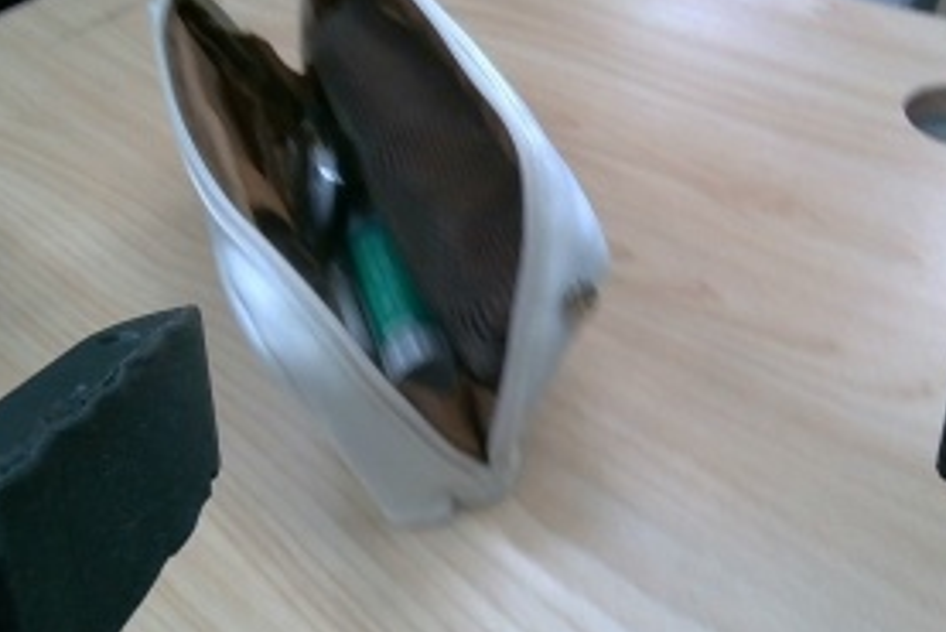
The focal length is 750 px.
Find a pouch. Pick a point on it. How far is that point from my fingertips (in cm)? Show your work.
Where the fingertips would meet: pixel (573, 326), depth ≈ 11.2 cm
Pouch: pixel (408, 240), depth ≈ 24.5 cm
Forward = object depth - fingertip depth = 24.5 - 11.2 = 13.3 cm
Right of the fingertips ≈ -4.4 cm
Down from the fingertips ≈ -2.0 cm
Total distance = √(forward² + right² + down²) = √(13.3² + (-4.4)² + (-2.0)²) = 14.2 cm
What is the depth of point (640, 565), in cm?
21.9
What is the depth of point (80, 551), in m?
0.06
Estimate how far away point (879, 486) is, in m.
0.23
